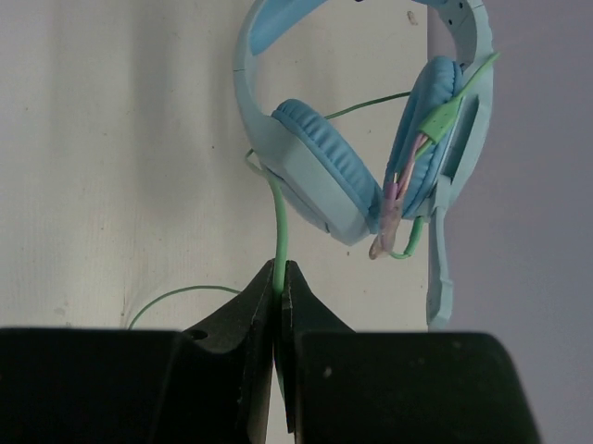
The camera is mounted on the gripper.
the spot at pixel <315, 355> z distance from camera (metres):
0.03
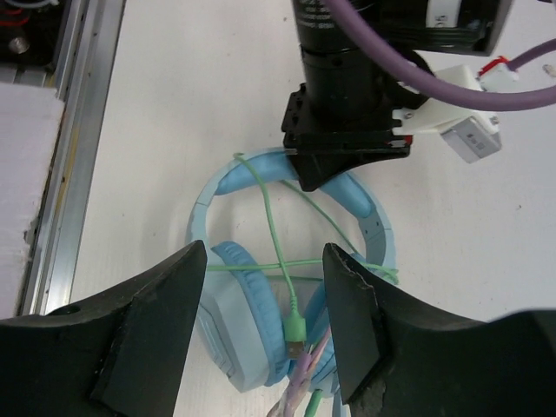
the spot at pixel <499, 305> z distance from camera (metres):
0.40
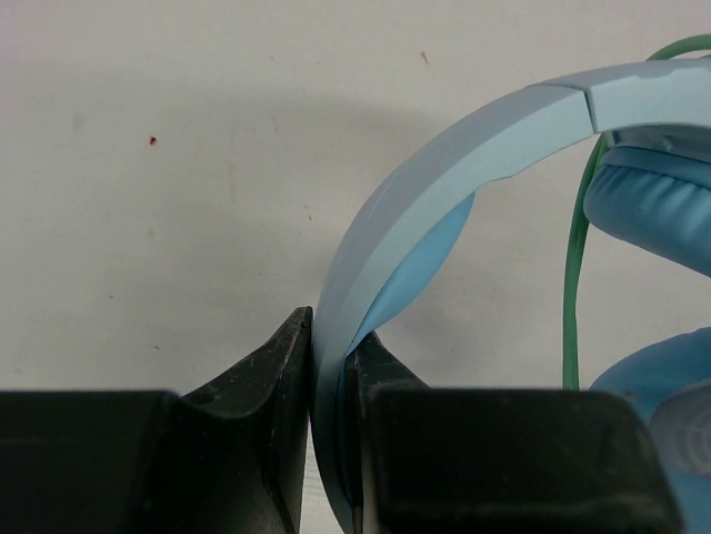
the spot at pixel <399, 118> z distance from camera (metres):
0.35
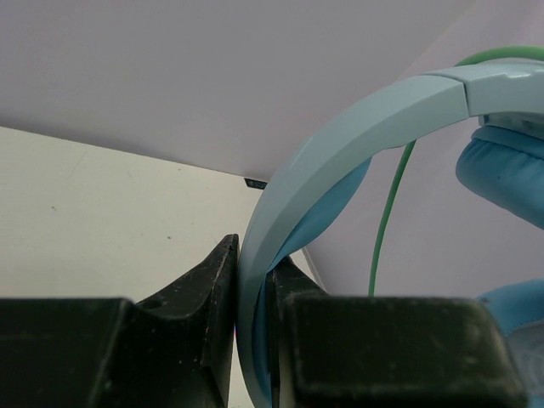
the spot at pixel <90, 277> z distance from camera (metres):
0.53
